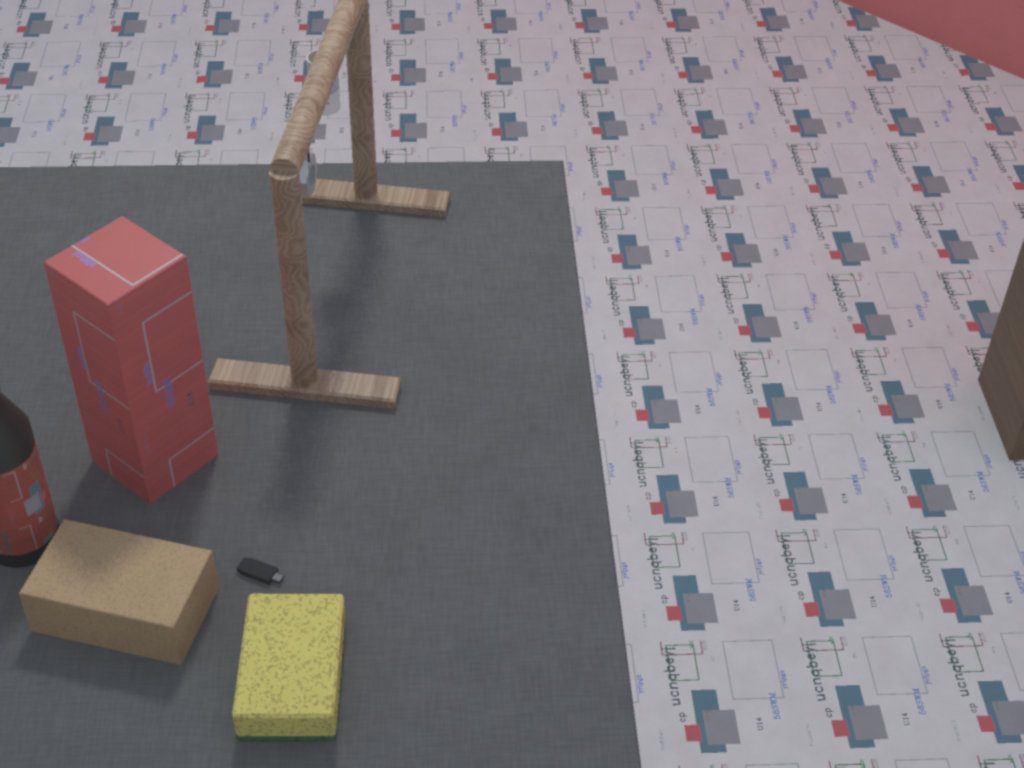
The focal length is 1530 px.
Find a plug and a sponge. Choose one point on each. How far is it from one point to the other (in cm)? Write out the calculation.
Plug: at (259, 571), depth ≈ 115.2 cm
Sponge: at (290, 668), depth ≈ 105.9 cm
Offset in the image plane ≈ 6.7 cm
Depth offset = 115.2 − 105.9 = 9.3 cm
Total distance = √(offset in the image plane² + depth offset²) = √(6.7² + 9.3²) = 11.5 cm
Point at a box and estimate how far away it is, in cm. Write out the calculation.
Position in the image: (134, 356)
Edge pixels: (71, 375), (200, 344)
Span in the image = √((200 − 71)² + (375 − 344)²) = 133 px
Physical span ≈ 10.2 cm
Distance from the camera = focal length × physical span / span in the image = 1530 × 10.2 / 133 = 117.3 cm
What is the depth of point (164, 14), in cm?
345.0
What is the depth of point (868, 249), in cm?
290.0
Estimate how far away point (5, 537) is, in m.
1.13
